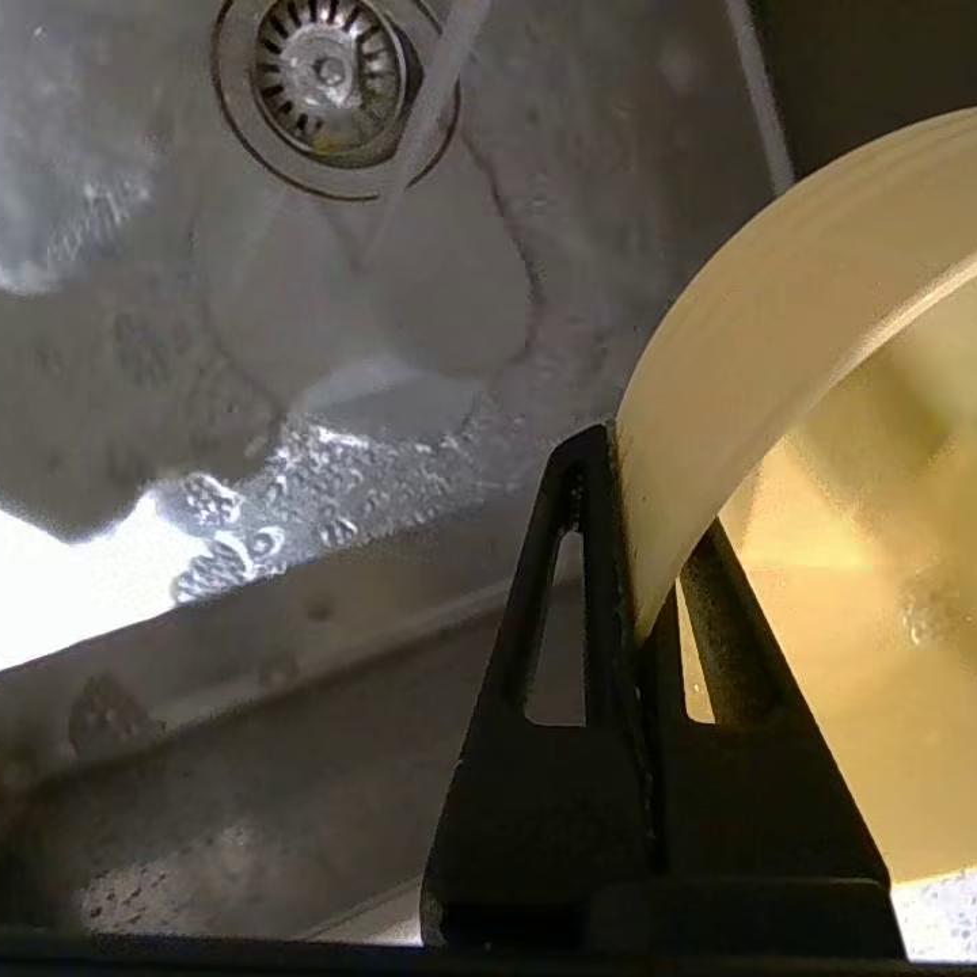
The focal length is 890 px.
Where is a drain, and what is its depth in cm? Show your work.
Location: (316, 65)
Endpoints: (220, 100), (410, 100)
Size in pixels = 410 − 220 = 190 px
Real size ≈ 9.3 cm
Depth = focal length × real size ÷ size in pixels = 890 × 9.3 ÷ 190 = 43.6 cm
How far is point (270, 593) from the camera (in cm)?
42.7
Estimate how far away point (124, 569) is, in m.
0.404
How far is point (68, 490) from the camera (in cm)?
39.7
